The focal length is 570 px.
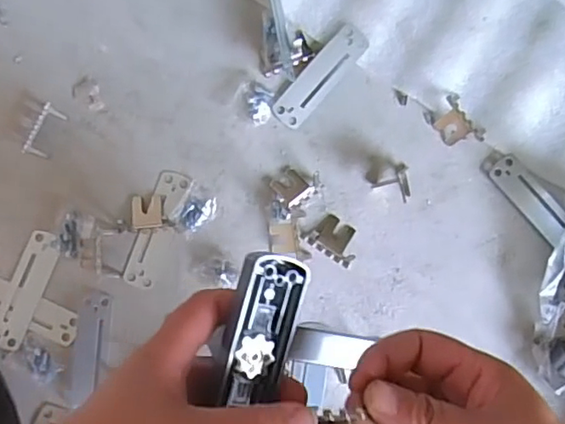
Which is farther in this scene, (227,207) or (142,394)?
(227,207)

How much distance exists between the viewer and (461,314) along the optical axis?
18.65 inches

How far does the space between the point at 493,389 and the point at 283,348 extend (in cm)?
10.0

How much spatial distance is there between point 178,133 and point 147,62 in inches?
2.50

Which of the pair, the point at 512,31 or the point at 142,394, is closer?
the point at 142,394

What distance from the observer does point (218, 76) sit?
466mm

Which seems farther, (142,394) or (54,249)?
(54,249)

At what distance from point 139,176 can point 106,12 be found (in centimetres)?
13.7

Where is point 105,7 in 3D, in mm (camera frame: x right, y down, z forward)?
(-144, -167, 465)

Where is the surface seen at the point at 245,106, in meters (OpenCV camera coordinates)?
(-0.030, -0.086, 0.464)

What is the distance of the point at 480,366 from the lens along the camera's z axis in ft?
0.894

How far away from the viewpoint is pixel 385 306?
1.543 feet

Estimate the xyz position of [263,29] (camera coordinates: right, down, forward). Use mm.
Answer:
(-16, -148, 463)

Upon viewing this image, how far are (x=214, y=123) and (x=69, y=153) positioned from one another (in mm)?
119

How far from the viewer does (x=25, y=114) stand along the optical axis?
46.2cm

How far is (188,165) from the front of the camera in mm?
465

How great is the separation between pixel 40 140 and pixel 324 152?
22.9 centimetres

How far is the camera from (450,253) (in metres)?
0.473

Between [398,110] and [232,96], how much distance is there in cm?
13.7

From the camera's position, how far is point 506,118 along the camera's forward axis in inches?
18.57

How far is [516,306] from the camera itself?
476 mm
